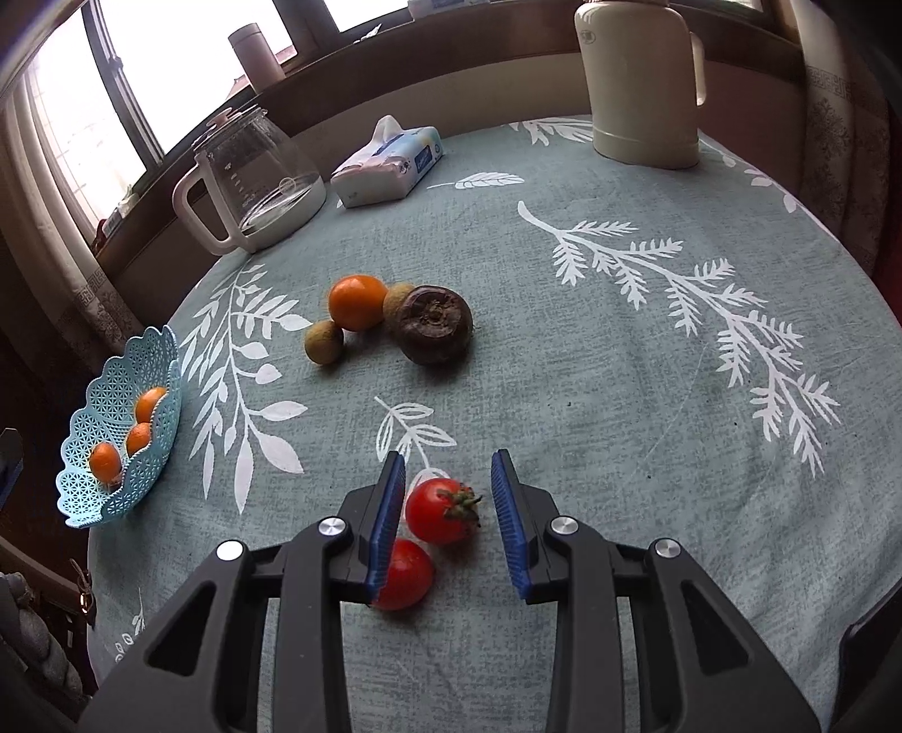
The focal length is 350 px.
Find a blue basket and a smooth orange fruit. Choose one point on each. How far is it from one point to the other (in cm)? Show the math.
Blue basket: at (148, 362), depth ≈ 27.0 cm
Smooth orange fruit: at (355, 299), depth ≈ 20.4 cm
Gap across the image ≈ 26.8 cm
Depth gap = 27.0 - 20.4 = 6.6 cm
Distance = √(gap across the image² + depth gap²) = √(26.8² + 6.6²) = 27.6 cm
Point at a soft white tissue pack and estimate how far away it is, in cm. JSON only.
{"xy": [383, 171], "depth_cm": 32.1}
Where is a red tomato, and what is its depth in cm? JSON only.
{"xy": [411, 571], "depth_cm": 11.0}
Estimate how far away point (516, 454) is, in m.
0.145
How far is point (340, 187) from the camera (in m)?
0.352
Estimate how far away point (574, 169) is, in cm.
27.5
